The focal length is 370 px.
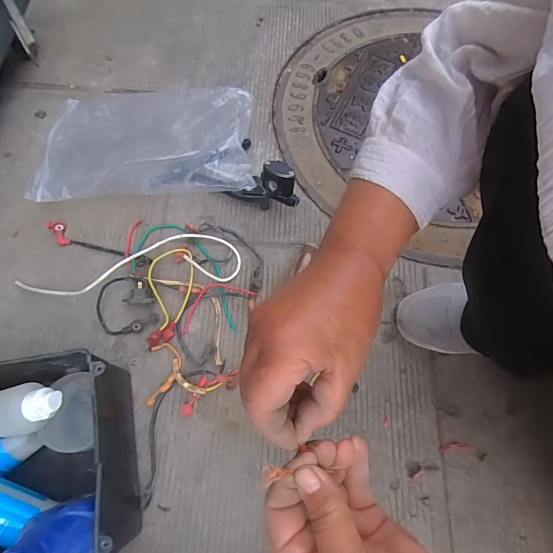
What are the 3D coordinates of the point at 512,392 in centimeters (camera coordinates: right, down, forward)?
(30.9, 15.2, 48.7)

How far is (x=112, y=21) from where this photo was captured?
0.747 metres

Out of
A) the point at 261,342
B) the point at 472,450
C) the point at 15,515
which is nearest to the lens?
the point at 261,342

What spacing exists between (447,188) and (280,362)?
0.166 m

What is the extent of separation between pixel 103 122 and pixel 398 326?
558 millimetres

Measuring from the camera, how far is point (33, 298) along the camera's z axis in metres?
0.519

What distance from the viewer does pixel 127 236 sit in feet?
1.851

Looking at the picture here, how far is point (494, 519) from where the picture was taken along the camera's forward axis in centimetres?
43.9

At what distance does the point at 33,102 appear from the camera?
0.664 meters

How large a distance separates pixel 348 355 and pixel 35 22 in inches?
36.47

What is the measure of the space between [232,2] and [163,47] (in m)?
0.201

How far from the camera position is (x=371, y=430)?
472 mm

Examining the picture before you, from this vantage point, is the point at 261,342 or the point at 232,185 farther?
the point at 232,185

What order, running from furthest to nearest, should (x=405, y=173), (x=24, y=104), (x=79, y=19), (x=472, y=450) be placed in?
(x=79, y=19) > (x=24, y=104) > (x=472, y=450) > (x=405, y=173)

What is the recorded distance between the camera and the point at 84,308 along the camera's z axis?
1.696 ft

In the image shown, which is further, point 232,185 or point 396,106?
point 232,185

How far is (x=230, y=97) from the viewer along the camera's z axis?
0.609 meters

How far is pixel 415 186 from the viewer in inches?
9.61

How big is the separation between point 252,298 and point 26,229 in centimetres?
36.6

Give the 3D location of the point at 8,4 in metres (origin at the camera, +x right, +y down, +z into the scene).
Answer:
(-0.416, -0.422, 0.577)

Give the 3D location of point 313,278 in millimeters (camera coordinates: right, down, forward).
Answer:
(23, 1, 228)

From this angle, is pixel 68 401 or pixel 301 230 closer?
pixel 68 401
